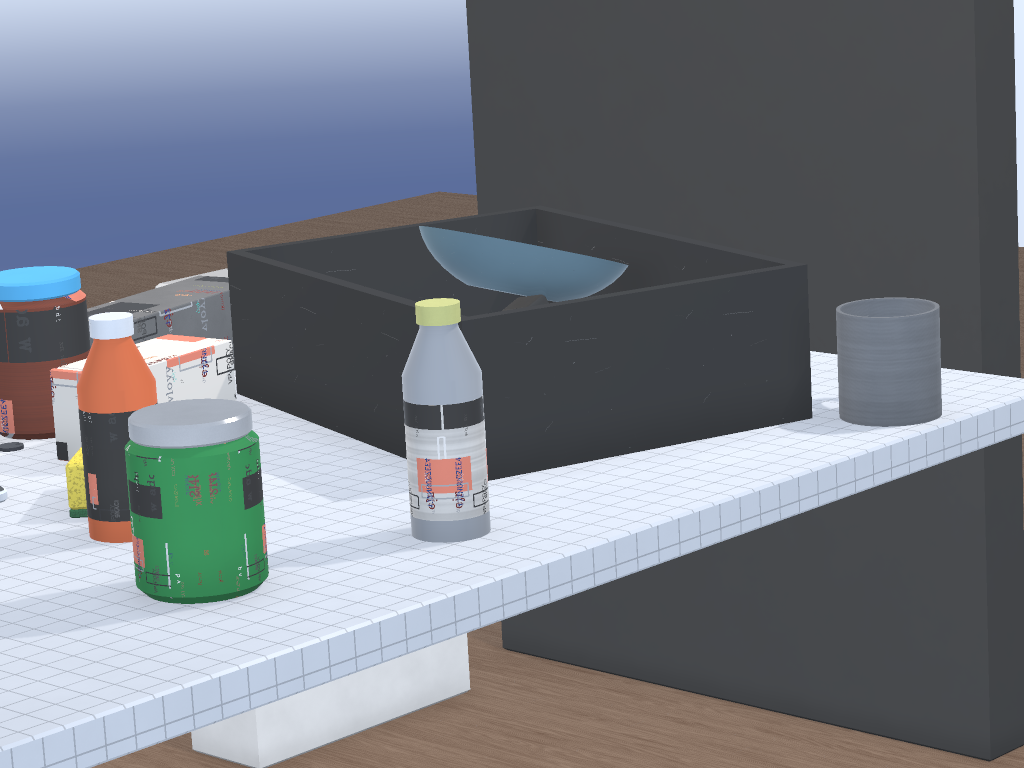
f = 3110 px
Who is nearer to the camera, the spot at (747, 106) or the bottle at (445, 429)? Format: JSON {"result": "bottle at (445, 429)"}
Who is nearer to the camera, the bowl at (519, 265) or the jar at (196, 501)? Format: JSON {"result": "jar"}
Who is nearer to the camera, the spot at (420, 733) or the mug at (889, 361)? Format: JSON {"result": "mug at (889, 361)"}
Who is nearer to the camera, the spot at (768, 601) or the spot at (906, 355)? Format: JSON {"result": "spot at (906, 355)"}
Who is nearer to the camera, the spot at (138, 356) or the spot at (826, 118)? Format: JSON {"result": "spot at (138, 356)"}
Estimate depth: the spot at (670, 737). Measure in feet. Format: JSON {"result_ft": 13.4}
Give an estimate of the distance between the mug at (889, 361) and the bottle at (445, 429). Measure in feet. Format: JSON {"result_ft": 1.4}
